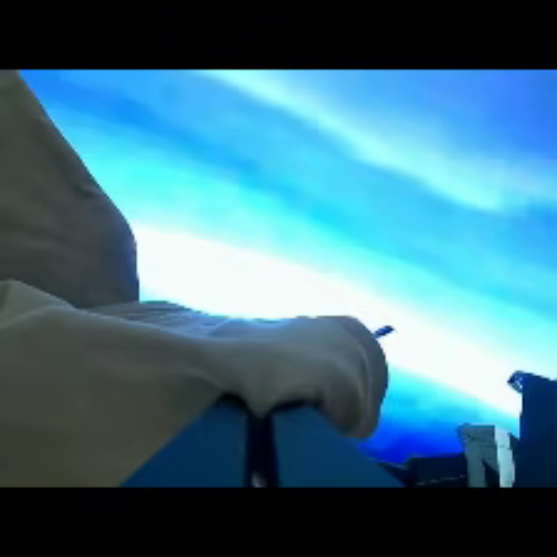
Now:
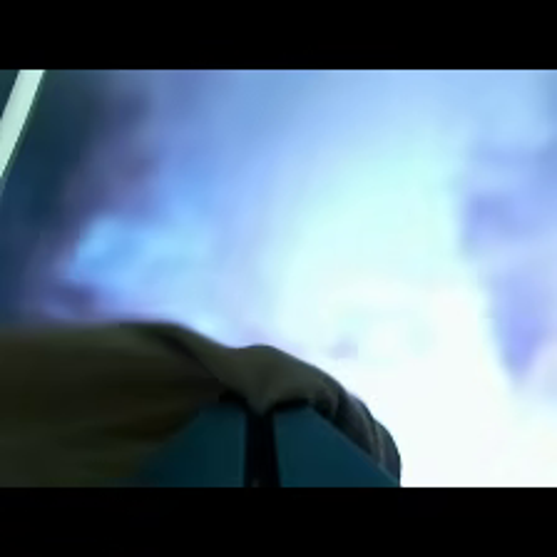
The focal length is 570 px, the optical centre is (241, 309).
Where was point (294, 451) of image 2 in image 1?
on the gripper
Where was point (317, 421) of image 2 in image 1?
on the gripper
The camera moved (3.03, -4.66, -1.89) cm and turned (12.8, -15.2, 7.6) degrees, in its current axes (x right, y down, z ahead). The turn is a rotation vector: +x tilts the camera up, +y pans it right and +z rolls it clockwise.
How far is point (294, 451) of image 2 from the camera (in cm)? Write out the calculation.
In image 1: it moves with the camera, so can't triangulate
Depth ≈ 11.8 cm
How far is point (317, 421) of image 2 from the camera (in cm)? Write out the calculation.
In image 1: it moves with the camera, so can't triangulate
Depth ≈ 13.1 cm
